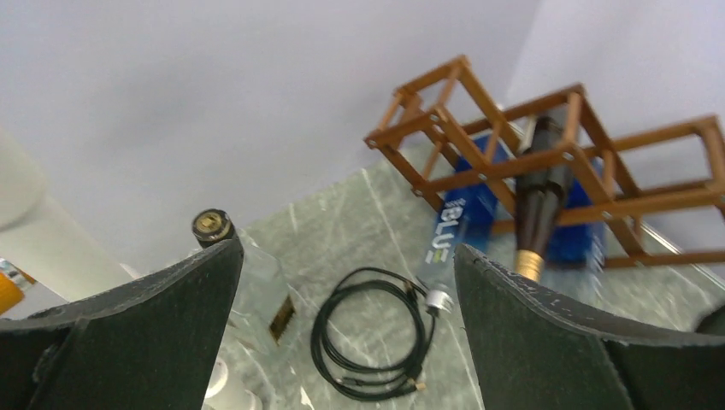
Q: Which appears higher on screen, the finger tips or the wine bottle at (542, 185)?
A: The wine bottle at (542, 185).
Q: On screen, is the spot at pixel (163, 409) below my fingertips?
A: Yes.
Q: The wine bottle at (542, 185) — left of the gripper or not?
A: No.
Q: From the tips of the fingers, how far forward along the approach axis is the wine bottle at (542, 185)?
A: 9.2in.
